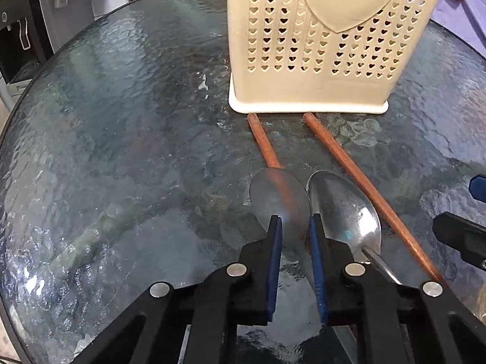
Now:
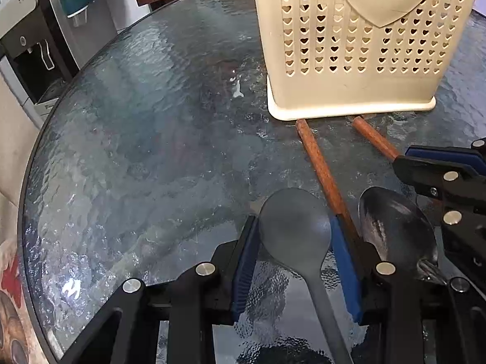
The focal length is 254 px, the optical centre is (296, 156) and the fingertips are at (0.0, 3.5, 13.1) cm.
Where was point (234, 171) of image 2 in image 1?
[192, 156]
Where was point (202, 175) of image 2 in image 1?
[163, 158]
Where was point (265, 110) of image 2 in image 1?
[225, 102]
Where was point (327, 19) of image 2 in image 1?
[289, 22]
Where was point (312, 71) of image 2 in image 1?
[271, 68]
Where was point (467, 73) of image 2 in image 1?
[425, 84]
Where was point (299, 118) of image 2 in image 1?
[255, 112]
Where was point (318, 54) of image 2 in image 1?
[278, 53]
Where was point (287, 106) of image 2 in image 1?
[246, 100]
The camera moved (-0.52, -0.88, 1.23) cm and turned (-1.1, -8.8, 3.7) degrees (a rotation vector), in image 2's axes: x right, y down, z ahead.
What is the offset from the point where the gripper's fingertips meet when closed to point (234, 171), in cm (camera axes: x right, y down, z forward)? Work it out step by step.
Match in image 1: (192, 156)
Lens distortion: small
Corrected for the turn = (192, 156) rotated by (1.1, 8.8, -3.7) degrees = (235, 156)
Parallax in y = 156 - 171 = -15 px
Pixels from centre = 156 - 156 = 0 px
Depth = (focal length * move down - pixels from centre * move ahead) / parallax = (254 * (-0.88) - 0 * 1.23) / (-15) = (-223.52 - 0) / (-15) = -223.52 / (-15) = 14.9 cm
Right of the camera = (x - centre x) * depth / focal length = (234 - 296) * 14.9 / 254 = -3.6 cm
Down from the camera = (y - centre y) * depth / focal length = (171 - 156) * 14.9 / 254 = 0.9 cm
From the fingertips = (right, down, depth) - fingertips = (-3.6, 0.9, 14.9) - (0.0, 3.5, 13.1) = (-3.6, -2.6, 1.8) cm
Would the fingertips close on that exact spot? no
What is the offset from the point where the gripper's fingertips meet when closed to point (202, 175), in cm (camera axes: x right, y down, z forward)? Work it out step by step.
Match in image 1: (163, 158)
Lens distortion: large, but it mostly cancels out here
Corrected for the turn = (163, 158) rotated by (1.1, 8.8, -3.7) degrees = (210, 160)
Parallax in y = 160 - 175 = -15 px
Pixels from centre = 160 - 156 = 4 px
Depth = (focal length * move down - pixels from centre * move ahead) / parallax = (254 * (-0.88) - 4 * 1.23) / (-15) = (-223.52 - 4.92) / (-15) = -228.44 / (-15) = 15.2 cm
Right of the camera ~ -6.0 cm
Down from the camera ~ 1.2 cm
From the fingertips = (right, down, depth) - fingertips = (-6.0, 1.2, 15.2) - (0.0, 3.5, 13.1) = (-6.0, -2.3, 2.1) cm
Would the fingertips close on that exact spot? no
